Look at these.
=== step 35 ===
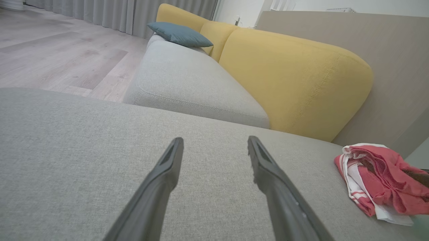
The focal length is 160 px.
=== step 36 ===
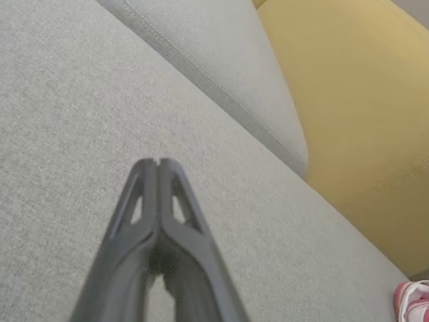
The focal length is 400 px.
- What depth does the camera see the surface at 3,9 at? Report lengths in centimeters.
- Roughly 26.2 cm
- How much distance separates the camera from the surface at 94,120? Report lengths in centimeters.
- Roughly 26.6 cm
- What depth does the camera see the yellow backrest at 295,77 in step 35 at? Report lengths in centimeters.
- Roughly 66.6 cm
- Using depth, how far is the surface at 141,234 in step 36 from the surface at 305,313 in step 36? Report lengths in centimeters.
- Roughly 29.6 cm
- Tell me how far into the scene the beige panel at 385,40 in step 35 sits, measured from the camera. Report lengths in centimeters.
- Roughly 64.7 cm
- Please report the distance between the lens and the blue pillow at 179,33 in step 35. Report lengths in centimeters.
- Roughly 143.9 cm
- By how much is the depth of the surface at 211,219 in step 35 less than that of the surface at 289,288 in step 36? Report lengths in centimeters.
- 16.2 cm
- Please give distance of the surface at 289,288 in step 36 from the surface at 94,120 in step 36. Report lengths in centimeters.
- Roughly 20.5 cm
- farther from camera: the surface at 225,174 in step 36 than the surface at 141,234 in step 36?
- Yep
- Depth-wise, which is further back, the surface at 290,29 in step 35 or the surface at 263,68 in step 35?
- The surface at 290,29 in step 35
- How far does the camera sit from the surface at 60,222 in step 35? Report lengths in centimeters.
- Roughly 13.3 cm
